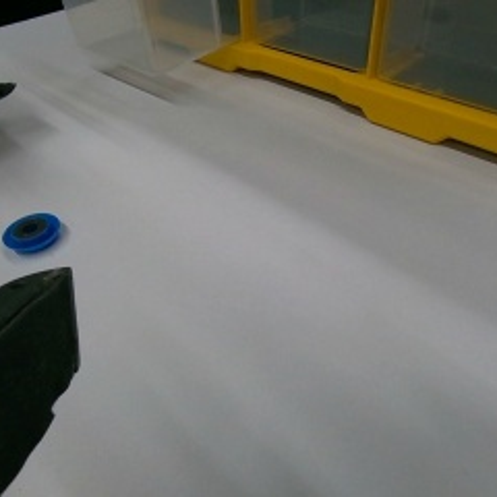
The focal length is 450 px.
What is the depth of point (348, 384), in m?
0.170
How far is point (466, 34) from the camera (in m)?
0.255
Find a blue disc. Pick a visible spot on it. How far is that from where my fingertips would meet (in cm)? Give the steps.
Where the fingertips would meet: pixel (285, 274), depth ≈ 11.2 cm
Blue disc: pixel (32, 232), depth ≈ 23.6 cm
Ahead = object depth - fingertip depth = 23.6 - 11.2 = 12.4 cm
Right of the fingertips ≈ -12.3 cm
Down from the fingertips ≈ -1.5 cm
Straight-line distance = √(ahead² + right² + down²) = √(12.4² + (-12.3)² + (-1.5)²) = 17.5 cm
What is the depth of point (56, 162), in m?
0.300
